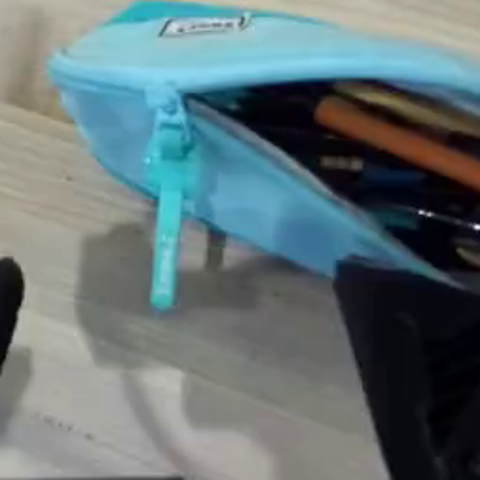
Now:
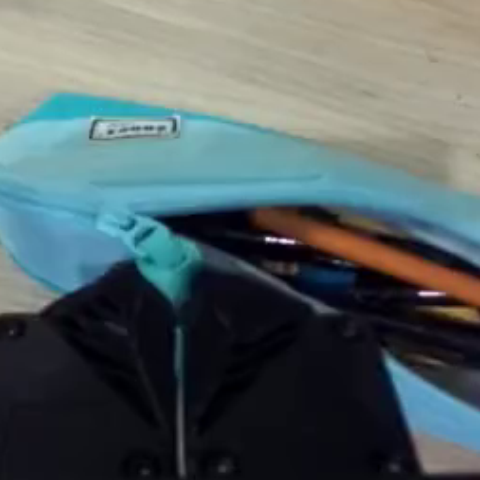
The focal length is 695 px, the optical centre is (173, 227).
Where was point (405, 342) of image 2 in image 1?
[476, 245]
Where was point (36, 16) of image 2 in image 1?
out of view
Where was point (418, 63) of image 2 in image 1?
out of view
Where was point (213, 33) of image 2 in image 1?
out of view
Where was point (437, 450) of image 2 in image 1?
out of view
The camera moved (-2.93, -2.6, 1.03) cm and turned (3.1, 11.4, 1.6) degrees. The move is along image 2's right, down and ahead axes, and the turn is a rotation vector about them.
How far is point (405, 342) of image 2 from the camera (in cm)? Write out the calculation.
Same point in image 1: (476, 245)
Lens distortion: small
With the camera's turn undone = (476, 245) rotated by (-3.1, -11.4, -1.6) degrees = (324, 274)
Parallax in x = 324 - 405 = -81 px
Pixels from centre = 324 - 173 = 151 px
Depth = (focal length * move right - pixels from centre * move ahead) / parallax = (695 * (-2.93) - 151 * 1.03) / (-81) = (-2036.35 - 155.53) / (-81) = -2191.88 / (-81) = 27.1 cm
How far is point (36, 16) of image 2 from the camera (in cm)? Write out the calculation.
Same point in image 1: out of view, so can't triangulate
Depth ~ 29.8 cm
